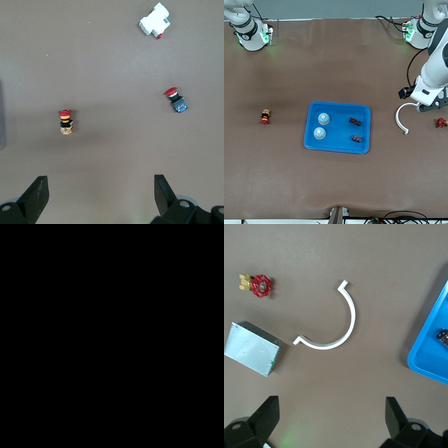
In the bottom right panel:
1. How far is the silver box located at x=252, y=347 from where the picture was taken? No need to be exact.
46 centimetres
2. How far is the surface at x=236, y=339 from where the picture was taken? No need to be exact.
46 centimetres
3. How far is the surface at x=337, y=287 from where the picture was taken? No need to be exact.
42 centimetres
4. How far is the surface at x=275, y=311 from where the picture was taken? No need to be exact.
46 centimetres
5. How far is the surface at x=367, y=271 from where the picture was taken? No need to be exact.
40 centimetres
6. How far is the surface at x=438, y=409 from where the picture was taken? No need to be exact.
46 centimetres
